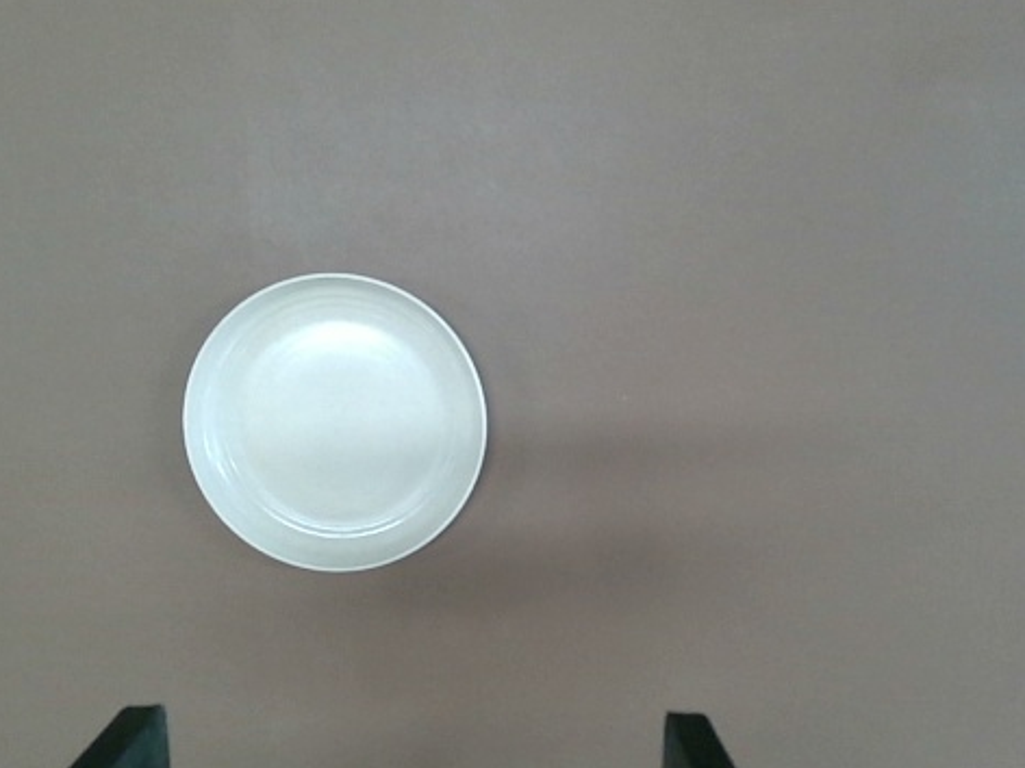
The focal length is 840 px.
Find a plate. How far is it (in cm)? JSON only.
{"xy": [335, 411], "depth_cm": 57.0}
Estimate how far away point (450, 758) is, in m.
0.61
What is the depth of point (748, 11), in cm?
53.7
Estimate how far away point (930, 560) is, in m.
0.60
